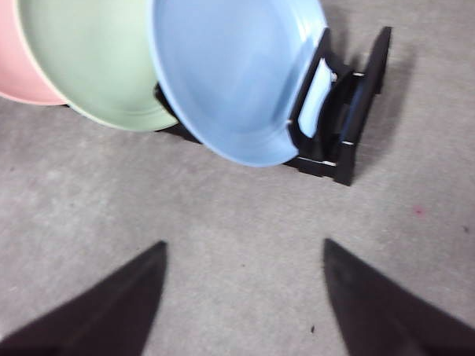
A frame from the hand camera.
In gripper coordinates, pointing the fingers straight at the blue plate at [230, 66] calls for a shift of 11 mm to the left and 43 mm up.
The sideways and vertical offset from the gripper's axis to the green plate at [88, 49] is 143 mm to the left and 53 mm up.
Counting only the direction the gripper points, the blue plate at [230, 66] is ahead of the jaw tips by 199 mm.
